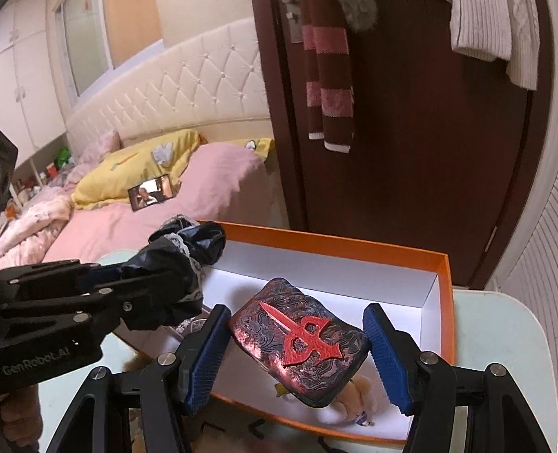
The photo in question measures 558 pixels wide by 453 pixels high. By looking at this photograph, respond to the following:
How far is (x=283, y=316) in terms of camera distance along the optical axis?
0.100 metres

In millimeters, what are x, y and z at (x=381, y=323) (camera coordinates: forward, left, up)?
(89, -40, -38)

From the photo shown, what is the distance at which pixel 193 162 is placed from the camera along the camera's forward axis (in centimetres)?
77.7

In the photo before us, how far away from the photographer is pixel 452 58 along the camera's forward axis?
16.76 inches

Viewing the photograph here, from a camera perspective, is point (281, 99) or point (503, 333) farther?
point (281, 99)

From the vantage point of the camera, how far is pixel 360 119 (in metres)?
0.634

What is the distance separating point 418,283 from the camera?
0.182 m

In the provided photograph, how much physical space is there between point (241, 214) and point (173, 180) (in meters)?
0.243

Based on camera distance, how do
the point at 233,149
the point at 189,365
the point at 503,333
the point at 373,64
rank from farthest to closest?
1. the point at 233,149
2. the point at 373,64
3. the point at 503,333
4. the point at 189,365

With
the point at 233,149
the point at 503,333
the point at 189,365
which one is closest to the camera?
the point at 189,365

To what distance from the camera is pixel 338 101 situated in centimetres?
55.0

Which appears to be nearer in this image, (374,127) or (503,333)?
(503,333)

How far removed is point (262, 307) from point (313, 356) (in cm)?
3.1

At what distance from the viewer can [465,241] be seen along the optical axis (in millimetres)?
709

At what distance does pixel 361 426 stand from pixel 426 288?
12.4cm

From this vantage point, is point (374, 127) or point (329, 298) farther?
point (374, 127)

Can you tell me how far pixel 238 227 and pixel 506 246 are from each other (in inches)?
36.72

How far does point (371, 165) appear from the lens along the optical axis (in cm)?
70.9

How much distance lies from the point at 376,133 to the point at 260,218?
1.346 feet

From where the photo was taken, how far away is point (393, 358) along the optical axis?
68 millimetres

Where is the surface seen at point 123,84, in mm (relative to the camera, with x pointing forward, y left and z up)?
(837, 698, 640)

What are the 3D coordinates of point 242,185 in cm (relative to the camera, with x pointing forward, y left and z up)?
(65.1, 9.5, 10.6)

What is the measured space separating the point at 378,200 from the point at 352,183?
106 mm
